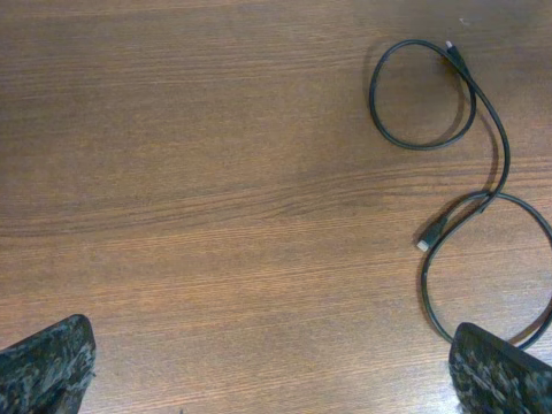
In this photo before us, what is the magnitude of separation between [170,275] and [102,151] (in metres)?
0.161

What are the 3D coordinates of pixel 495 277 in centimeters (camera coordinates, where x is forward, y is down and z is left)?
(39.7, 7.6, -23.6)

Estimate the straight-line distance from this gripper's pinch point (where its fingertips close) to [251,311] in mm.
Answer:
298

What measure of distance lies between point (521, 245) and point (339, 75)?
0.283 meters

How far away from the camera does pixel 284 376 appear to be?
370 mm

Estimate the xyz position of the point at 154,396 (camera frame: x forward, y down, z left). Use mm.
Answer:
(363, 184, 118)

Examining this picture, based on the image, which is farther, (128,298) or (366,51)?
(366,51)

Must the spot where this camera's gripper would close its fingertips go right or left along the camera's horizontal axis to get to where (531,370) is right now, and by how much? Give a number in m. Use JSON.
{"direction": "right", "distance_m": 0.048}

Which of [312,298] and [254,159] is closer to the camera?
[312,298]

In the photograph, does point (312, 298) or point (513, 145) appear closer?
point (312, 298)

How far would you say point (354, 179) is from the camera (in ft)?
1.372

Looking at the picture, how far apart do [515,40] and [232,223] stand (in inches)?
16.69

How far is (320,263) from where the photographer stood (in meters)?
0.396

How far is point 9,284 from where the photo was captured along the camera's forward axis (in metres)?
0.383

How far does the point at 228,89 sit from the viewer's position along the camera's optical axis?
44.0cm

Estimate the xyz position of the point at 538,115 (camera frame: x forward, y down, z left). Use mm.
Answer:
(443, -110, -317)

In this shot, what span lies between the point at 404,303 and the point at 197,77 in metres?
0.345

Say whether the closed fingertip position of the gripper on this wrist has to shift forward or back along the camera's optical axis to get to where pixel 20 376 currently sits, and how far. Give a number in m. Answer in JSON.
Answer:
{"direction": "back", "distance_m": 0.028}

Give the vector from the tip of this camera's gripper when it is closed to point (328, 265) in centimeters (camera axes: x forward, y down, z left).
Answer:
(30.0, 2.8, -5.5)

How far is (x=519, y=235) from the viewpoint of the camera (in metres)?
0.408

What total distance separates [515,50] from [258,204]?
14.98 inches

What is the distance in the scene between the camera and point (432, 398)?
368 millimetres

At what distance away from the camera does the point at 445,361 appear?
1.235 ft

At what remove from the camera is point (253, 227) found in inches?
15.87

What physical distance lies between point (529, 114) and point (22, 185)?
0.590 m
